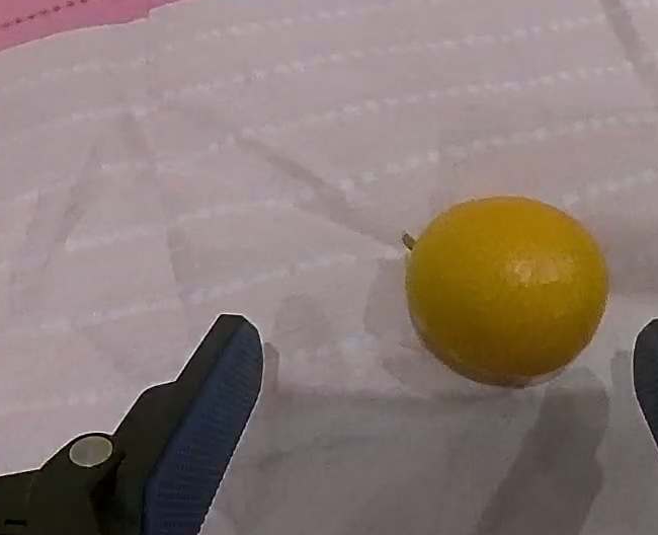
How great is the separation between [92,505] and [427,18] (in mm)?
154

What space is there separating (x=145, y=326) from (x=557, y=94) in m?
0.123

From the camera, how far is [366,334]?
0.464 ft

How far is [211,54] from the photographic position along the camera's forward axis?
0.571 ft

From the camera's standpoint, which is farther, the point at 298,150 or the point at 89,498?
the point at 298,150

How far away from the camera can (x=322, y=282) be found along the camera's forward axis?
0.483 ft

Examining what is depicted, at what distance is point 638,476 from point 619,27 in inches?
4.99

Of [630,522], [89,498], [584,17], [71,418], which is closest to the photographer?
[89,498]

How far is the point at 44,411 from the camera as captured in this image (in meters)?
0.144

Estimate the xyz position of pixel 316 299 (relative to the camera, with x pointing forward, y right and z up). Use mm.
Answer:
(146, -3, -7)

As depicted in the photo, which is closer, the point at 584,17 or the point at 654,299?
the point at 654,299

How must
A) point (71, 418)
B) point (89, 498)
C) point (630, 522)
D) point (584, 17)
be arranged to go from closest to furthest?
point (89, 498) → point (630, 522) → point (71, 418) → point (584, 17)

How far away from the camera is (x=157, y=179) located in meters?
0.162

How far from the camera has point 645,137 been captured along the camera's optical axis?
147 mm

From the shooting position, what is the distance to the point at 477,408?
0.132 meters

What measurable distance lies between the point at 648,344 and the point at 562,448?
0.036 m

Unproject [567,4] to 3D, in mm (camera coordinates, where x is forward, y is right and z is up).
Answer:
(166, 71, 79)

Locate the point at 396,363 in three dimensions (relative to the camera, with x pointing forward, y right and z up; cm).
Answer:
(13.9, 1.5, -2.2)

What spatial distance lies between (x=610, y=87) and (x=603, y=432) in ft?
0.306

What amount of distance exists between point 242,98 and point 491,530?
0.126 m

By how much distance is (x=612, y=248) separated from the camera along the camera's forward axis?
0.139 metres

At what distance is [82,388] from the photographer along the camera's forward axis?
0.145m

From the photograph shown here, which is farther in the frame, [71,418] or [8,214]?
[8,214]
